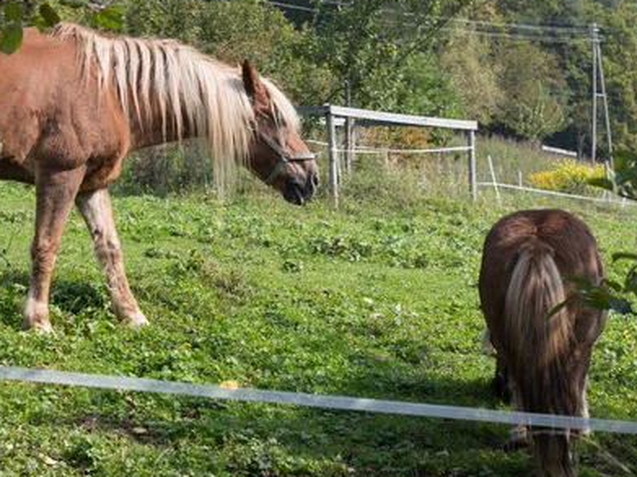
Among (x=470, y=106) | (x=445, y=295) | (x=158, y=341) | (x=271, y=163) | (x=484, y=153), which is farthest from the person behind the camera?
(x=470, y=106)

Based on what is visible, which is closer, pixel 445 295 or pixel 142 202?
pixel 445 295

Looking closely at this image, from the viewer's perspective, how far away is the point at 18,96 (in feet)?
22.8

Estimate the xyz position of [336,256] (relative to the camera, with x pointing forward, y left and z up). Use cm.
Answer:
(1142, -20, -20)

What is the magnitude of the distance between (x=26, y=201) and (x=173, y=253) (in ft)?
12.0

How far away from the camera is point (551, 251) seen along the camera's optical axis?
18.2ft

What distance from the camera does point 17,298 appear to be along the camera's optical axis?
7215mm

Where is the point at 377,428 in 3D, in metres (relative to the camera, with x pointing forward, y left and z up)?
(6.02, -0.34, -1.12)

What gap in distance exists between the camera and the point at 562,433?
5.04m

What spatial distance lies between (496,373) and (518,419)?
2.64 m

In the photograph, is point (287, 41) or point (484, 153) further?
point (484, 153)

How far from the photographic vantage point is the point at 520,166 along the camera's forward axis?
135ft

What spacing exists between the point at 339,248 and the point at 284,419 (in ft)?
18.8

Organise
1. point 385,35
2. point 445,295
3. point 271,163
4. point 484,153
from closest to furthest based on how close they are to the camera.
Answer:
point 271,163 → point 445,295 → point 385,35 → point 484,153

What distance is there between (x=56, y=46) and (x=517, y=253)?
12.0 ft

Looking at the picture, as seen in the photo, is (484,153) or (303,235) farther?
(484,153)

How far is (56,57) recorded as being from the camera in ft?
23.7

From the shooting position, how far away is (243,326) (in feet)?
24.7

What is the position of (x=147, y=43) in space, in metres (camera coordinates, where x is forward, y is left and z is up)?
(7.82, 1.32, 1.51)

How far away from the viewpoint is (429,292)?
9949mm

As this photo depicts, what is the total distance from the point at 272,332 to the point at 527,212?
209 centimetres

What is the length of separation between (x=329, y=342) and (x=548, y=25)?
66.7 metres

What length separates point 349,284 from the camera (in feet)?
32.5
